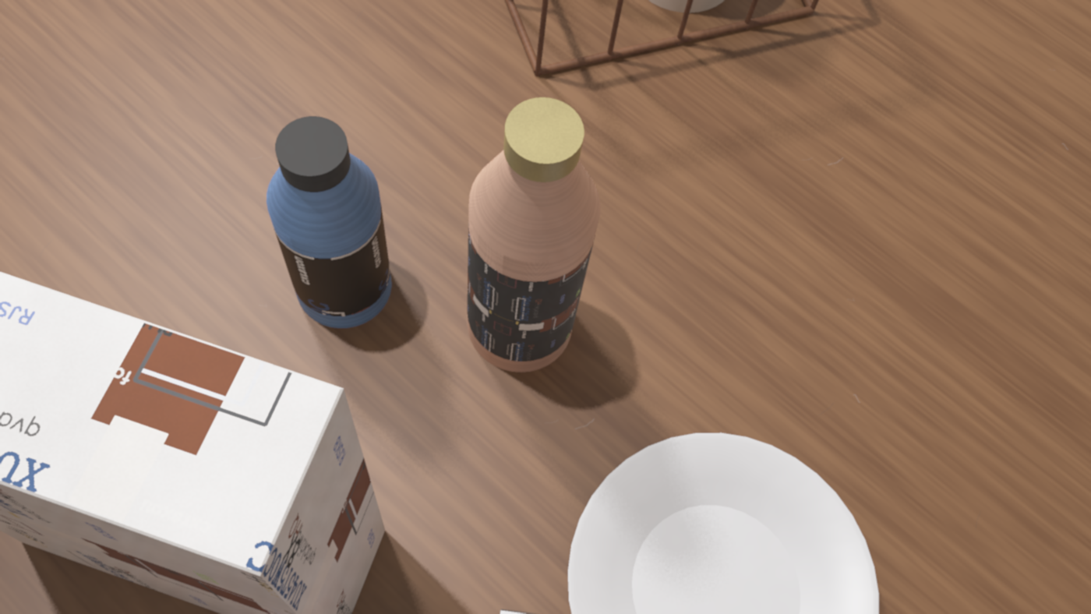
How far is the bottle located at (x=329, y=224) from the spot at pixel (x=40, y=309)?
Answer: 15 cm
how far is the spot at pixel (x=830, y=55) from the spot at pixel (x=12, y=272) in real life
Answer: 49 cm
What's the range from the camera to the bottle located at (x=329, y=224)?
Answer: 45 cm
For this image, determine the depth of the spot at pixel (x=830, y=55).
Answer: 64 cm
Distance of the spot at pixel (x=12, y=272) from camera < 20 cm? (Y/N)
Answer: N
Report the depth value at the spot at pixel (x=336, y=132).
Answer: 43 cm
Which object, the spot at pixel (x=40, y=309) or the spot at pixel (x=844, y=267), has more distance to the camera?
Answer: The spot at pixel (x=844, y=267)
